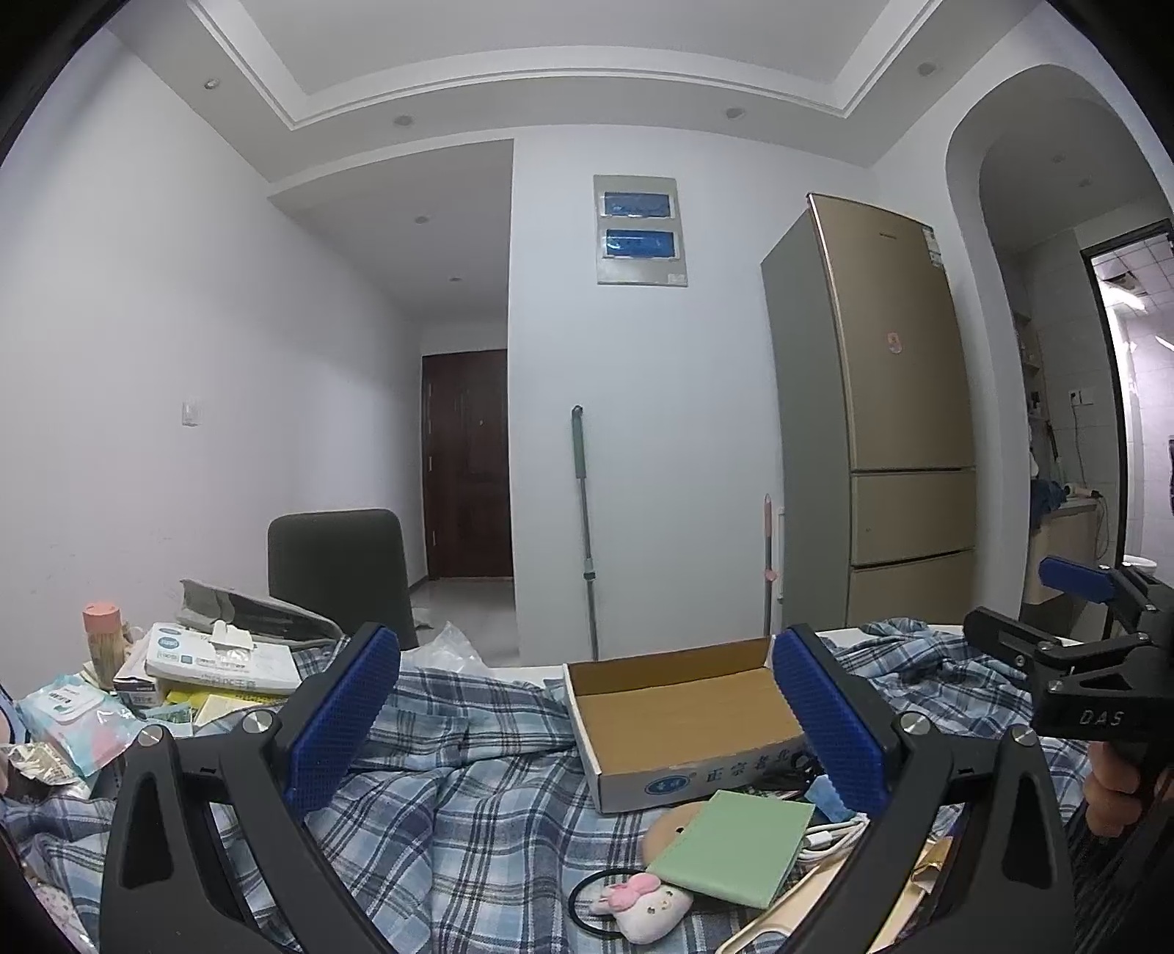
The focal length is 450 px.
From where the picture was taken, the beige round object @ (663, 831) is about 21.9cm away.
